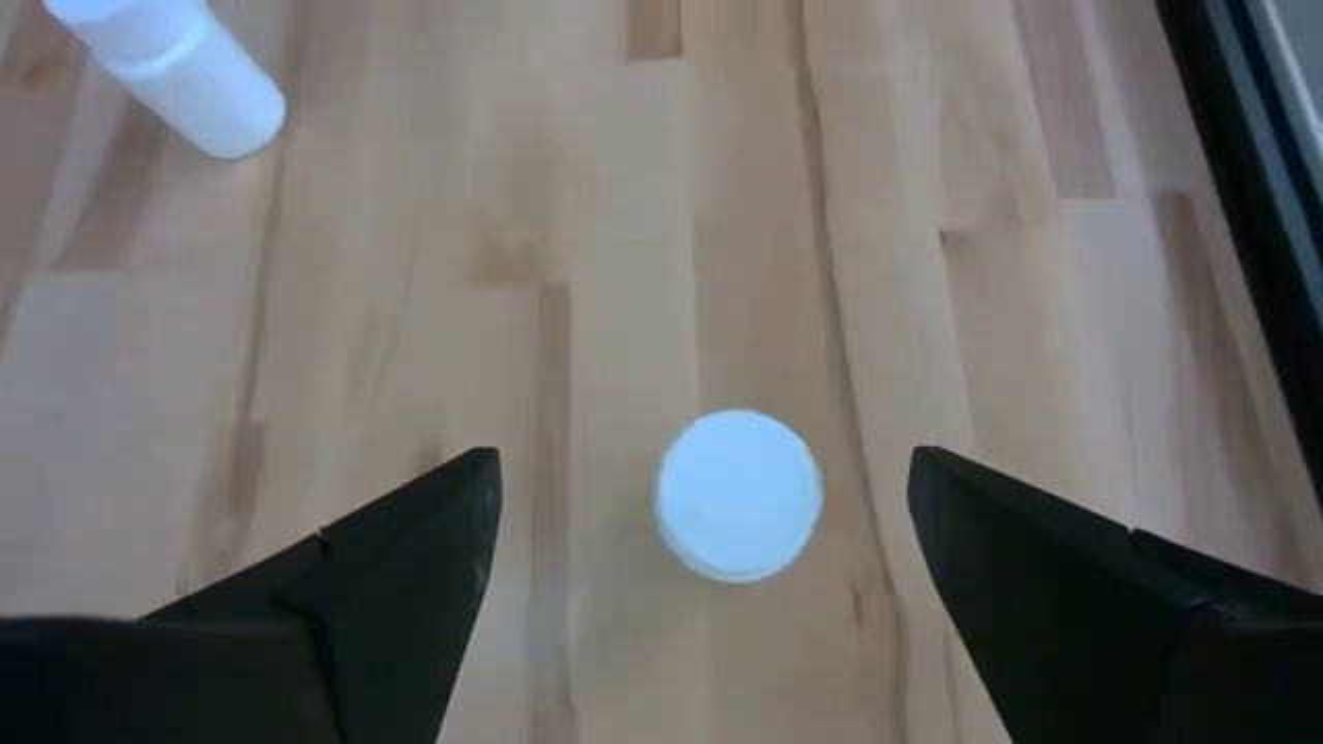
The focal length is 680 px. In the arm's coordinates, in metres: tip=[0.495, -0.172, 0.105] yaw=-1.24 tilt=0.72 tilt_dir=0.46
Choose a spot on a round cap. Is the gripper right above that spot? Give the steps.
Round cap: pixel (736, 476)
Going straight down, the gripper lands at: (726, 516)
Gap right in the image: about 0.003 m
Gap up in the image: about 0.009 m
Image right, in the arm's axes = (cos(yaw), sin(yaw)) = (cos(-1.24), sin(-1.24)) = (0.325, -0.946)
Image up, in the arm's axes = (-sin(yaw), cos(yaw)) = (0.946, 0.325)
Move = gap right * image right + gap up * image up = 0.003 * (0.325, -0.946) + 0.009 * (0.946, 0.325) = (0.009, 0.000) m
Goal = tip + move = (0.495, -0.172) + (0.009, 0.000) = (0.504, -0.172) m
Distance to move = sqrt(0.009^2 + 0.000^2) = 0.009 m
Lined up (within 0.02 m)? 0.009 < 0.02, so yes
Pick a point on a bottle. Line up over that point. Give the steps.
Bottle: pixel (158, 42)
Going straight down, the gripper lands at: (726, 516)
Gap right in the image: about -0.183 m
Gap up in the image: about 0.156 m
Image right, in the arm's axes = (cos(yaw), sin(yaw)) = (cos(-1.24), sin(-1.24)) = (0.325, -0.946)
Image up, in the arm's axes = (-sin(yaw), cos(yaw)) = (0.946, 0.325)
Move = gap right * image right + gap up * image up = -0.183 * (0.325, -0.946) + 0.156 * (0.946, 0.325) = (0.088, 0.224) m
Goal = tip + move = (0.495, -0.172) + (0.088, 0.224) = (0.583, 0.052) m
Distance to move = sqrt(0.088^2 + 0.224^2) = 0.241 m
Lined up already (within 0.02 m)? 0.241 >= 0.02, so no
